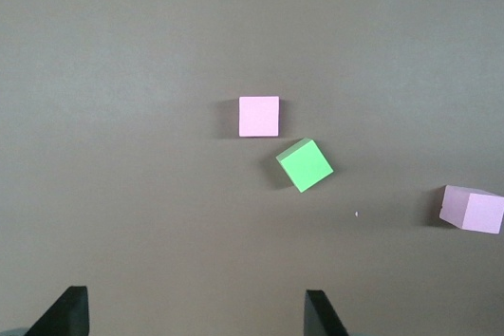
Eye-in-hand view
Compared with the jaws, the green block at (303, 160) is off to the right.
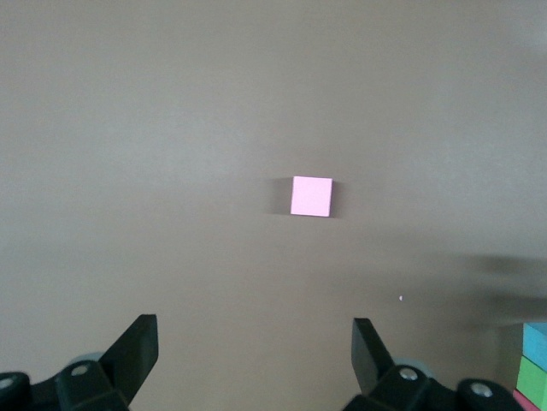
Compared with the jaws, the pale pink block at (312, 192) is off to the right.
